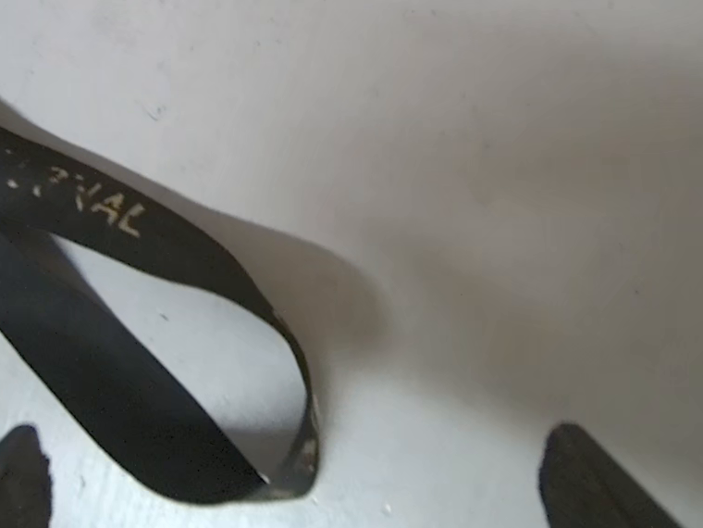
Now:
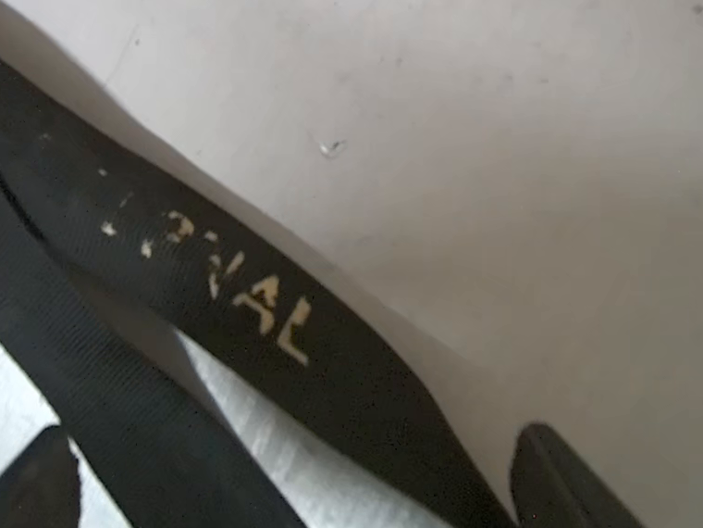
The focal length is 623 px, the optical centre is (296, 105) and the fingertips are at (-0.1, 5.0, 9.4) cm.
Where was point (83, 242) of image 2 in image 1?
out of view
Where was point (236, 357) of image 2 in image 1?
[94, 242]
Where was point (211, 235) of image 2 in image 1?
[79, 177]
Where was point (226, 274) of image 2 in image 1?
[87, 195]
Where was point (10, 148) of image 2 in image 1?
out of view
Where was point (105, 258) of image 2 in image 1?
[13, 204]
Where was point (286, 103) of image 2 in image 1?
[125, 89]
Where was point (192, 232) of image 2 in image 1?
[66, 176]
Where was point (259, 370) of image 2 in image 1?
[109, 246]
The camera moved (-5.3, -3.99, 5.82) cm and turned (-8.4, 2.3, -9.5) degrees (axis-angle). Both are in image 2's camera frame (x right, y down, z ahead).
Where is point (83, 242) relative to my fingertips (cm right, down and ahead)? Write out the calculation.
In image 1: out of view, so can't triangulate
Depth ≈ 11.9 cm
Right of the camera = (x - centre x) * depth / focal length = (83 - 296) * 11.9 / 623 = -4.1 cm
Down from the camera = (y - centre y) * depth / focal length = (242 - 105) * 11.9 / 623 = 2.6 cm
Offset = (right, down, depth) - fingertips = (-4.1, 2.6, 11.9) - (-0.1, 5.0, 9.4) = (-4.0, -2.4, 2.5) cm
Is that point where the fingertips would close? no
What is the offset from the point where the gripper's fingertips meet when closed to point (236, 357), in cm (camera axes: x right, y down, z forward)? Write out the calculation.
In image 1: (94, 242)
Lens distortion: small
With the camera's turn undone = (94, 242) rotated by (8.4, -2.3, 9.5) degrees = (57, 113)
Disparity in y = 113 - 357 = -244 px
Pixels from centre = 113 - 105 = 8 px
Depth = (focal length * move down - pixels from centre * move ahead) / disparity = (623 * (-3.99) - 8 * 5.82) / (-244) = (-2485.77 - 46.56) / (-244) = -2532.33 / (-244) = 10.4 cm
Right of the camera ≈ -1.0 cm
Down from the camera ≈ 3.9 cm
Offset = (right, down, depth) - fingertips = (-1.0, 3.9, 10.4) - (-0.1, 5.0, 9.4) = (-0.9, -1.1, 1.0) cm
Is that point where the fingertips would close? maybe
